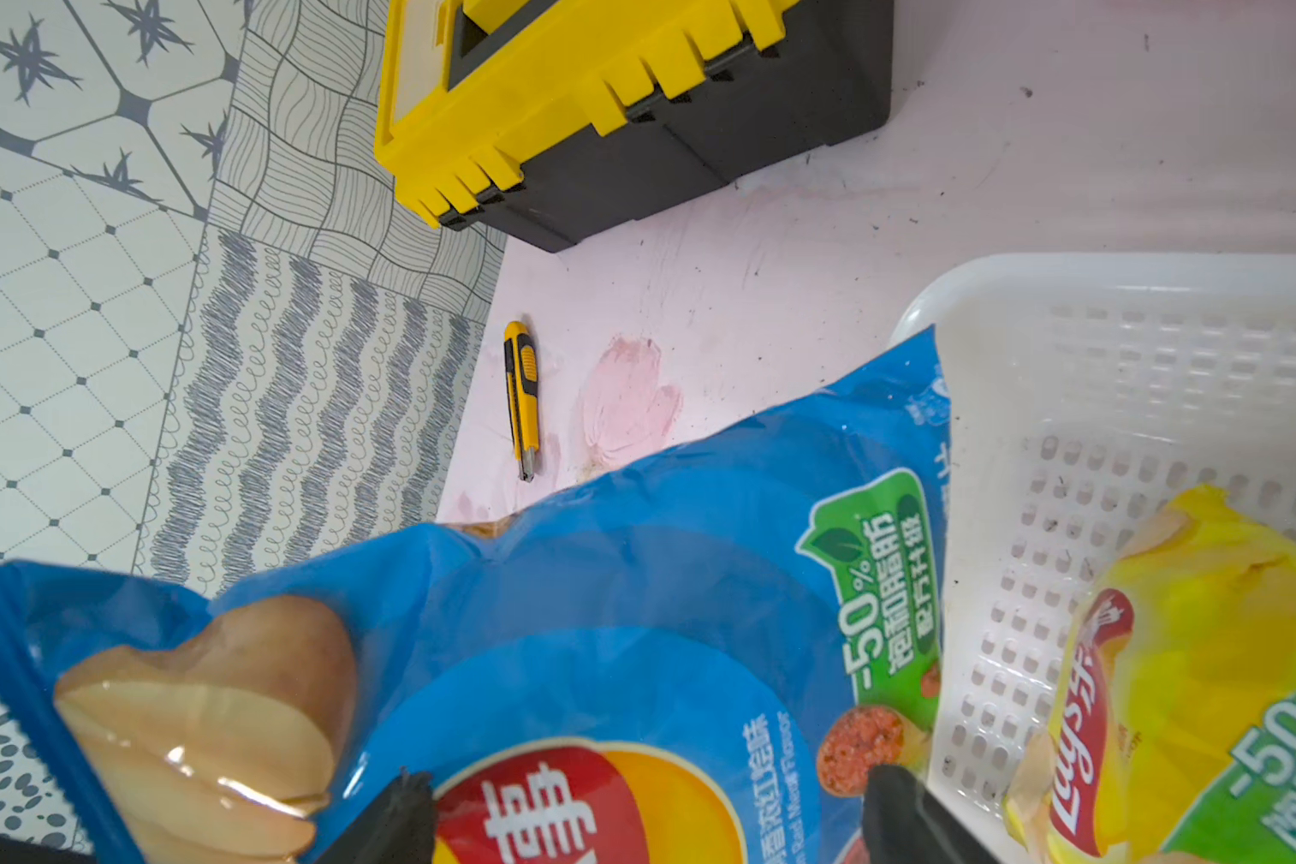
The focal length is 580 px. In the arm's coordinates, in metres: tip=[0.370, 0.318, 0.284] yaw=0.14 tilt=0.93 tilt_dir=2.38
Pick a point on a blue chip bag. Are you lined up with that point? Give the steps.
Blue chip bag: at (653, 747)
Where the gripper would land if lowered vertically: (749, 761)
Gap right in the picture ≈ -0.012 m
Gap up in the picture ≈ 0.004 m
Picture right, in the arm's axes = (cos(yaw), sin(yaw)) = (cos(0.14), sin(0.14)) = (0.990, 0.140)
Picture up, in the arm's axes = (-sin(yaw), cos(yaw)) = (-0.140, 0.990)
Move = gap right × picture right + gap up × picture up = -0.012 × (0.990, 0.140) + 0.004 × (-0.140, 0.990) = (-0.012, 0.002) m
Target = tip + move = (0.370, 0.318) + (-0.012, 0.002) = (0.358, 0.320) m
Length of the move = √((-0.012)² + 0.002²) = 0.012 m
Lined up (within 0.02 m)? 0.012 < 0.02, so yes
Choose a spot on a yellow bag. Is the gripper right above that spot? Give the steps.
Yellow bag: at (1235, 807)
Where the gripper would land if lowered vertically: (749, 761)
Gap right in the picture ≈ 0.077 m
Gap up in the picture ≈ -0.009 m
Picture right, in the arm's axes = (cos(yaw), sin(yaw)) = (cos(0.14), sin(0.14)) = (0.990, 0.140)
Picture up, in the arm's axes = (-sin(yaw), cos(yaw)) = (-0.140, 0.990)
Move = gap right × picture right + gap up × picture up = 0.077 × (0.990, 0.140) + (-0.009) × (-0.140, 0.990) = (0.077, 0.002) m
Target = tip + move = (0.370, 0.318) + (0.077, 0.002) = (0.447, 0.320) m
Length of the move = √(0.077² + 0.002²) = 0.077 m
Lined up (within 0.02 m)? 0.077 ≥ 0.02, so no
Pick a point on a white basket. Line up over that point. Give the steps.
White basket: at (1138, 375)
Where the gripper would land if lowered vertically: (749, 761)
Gap right in the picture ≈ 0.077 m
Gap up in the picture ≈ 0.115 m
Picture right, in the arm's axes = (cos(yaw), sin(yaw)) = (cos(0.14), sin(0.14)) = (0.990, 0.140)
Picture up, in the arm's axes = (-sin(yaw), cos(yaw)) = (-0.140, 0.990)
Move = gap right × picture right + gap up × picture up = 0.077 × (0.990, 0.140) + 0.115 × (-0.140, 0.990) = (0.060, 0.125) m
Target = tip + move = (0.370, 0.318) + (0.060, 0.125) = (0.430, 0.443) m
Length of the move = √(0.060² + 0.125²) = 0.139 m
Already lined up (within 0.02 m)? 0.139 ≥ 0.02, so no
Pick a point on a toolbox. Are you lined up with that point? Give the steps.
Toolbox: at (585, 97)
Where the gripper would land if lowered vertically: (749, 761)
Gap right in the picture ≈ -0.136 m
Gap up in the picture ≈ 0.291 m
Picture right, in the arm's axes = (cos(yaw), sin(yaw)) = (cos(0.14), sin(0.14)) = (0.990, 0.140)
Picture up, in the arm's axes = (-sin(yaw), cos(yaw)) = (-0.140, 0.990)
Move = gap right × picture right + gap up × picture up = -0.136 × (0.990, 0.140) + 0.291 × (-0.140, 0.990) = (-0.175, 0.269) m
Target = tip + move = (0.370, 0.318) + (-0.175, 0.269) = (0.195, 0.587) m
Length of the move = √((-0.175)² + 0.269²) = 0.321 m
Lined up (within 0.02 m)? 0.321 ≥ 0.02, so no
